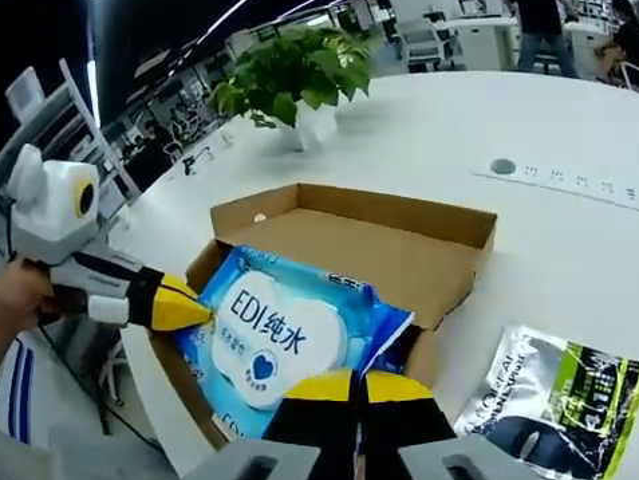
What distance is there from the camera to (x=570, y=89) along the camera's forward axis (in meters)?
0.433

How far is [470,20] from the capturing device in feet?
6.907

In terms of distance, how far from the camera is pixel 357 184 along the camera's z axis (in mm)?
469

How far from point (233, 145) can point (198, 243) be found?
0.622 metres

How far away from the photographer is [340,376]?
4.04 inches

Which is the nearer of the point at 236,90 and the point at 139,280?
the point at 139,280

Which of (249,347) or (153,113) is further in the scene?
(153,113)

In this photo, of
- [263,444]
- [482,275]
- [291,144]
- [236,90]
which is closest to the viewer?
[263,444]

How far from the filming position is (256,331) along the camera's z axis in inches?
6.29

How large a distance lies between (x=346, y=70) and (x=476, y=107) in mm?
300

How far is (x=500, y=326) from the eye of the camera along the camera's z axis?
20.9 centimetres

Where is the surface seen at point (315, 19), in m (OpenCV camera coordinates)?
(-0.284, -4.849, 4.848)

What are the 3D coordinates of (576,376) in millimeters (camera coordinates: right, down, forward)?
(205, 113, 137)

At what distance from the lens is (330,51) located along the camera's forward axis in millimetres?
479

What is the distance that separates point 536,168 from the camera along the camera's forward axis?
1.034 feet

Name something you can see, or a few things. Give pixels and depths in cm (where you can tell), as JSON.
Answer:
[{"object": "box", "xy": [371, 231], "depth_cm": 32.9}, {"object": "white table", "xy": [627, 266]}, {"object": "socket strip", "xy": [559, 178], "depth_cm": 28.2}, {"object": "potted plant", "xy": [290, 75], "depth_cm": 51.6}]

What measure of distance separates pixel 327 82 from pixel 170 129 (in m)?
6.266

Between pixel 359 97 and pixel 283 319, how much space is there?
88.0 cm
